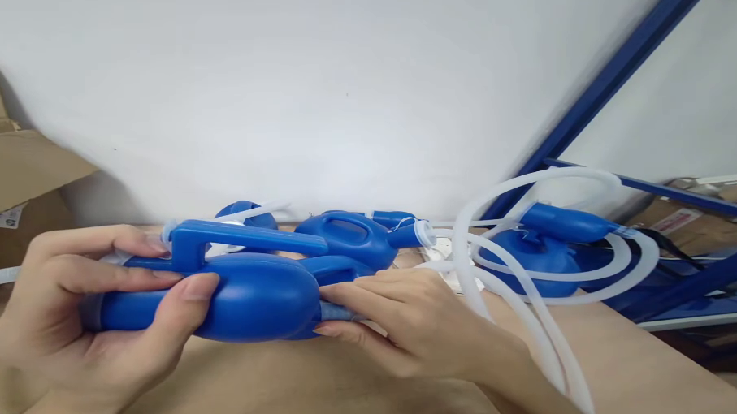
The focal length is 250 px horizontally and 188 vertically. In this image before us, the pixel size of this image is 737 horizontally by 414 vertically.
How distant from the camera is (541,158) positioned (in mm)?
719

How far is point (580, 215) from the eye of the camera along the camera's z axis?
1.721 feet

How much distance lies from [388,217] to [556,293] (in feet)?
1.142

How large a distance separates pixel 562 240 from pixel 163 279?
2.043 ft

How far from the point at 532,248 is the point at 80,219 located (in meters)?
0.942

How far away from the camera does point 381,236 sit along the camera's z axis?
462mm

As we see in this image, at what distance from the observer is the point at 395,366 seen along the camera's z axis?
14.9 cm

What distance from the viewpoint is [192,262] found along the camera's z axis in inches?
4.22

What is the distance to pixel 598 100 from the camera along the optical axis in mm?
648

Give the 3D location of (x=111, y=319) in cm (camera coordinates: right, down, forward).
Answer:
(-12.1, 7.1, 8.8)

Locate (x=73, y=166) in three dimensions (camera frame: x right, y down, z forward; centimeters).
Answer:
(-49.1, -9.7, 32.8)

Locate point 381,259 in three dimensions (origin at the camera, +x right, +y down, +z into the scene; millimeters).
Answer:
(22, 125, 461)

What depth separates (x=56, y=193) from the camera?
0.364 meters

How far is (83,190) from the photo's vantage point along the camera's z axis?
1.281ft

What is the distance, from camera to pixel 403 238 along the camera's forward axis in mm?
479

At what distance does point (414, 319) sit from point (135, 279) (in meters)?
0.146

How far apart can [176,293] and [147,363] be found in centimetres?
4.4
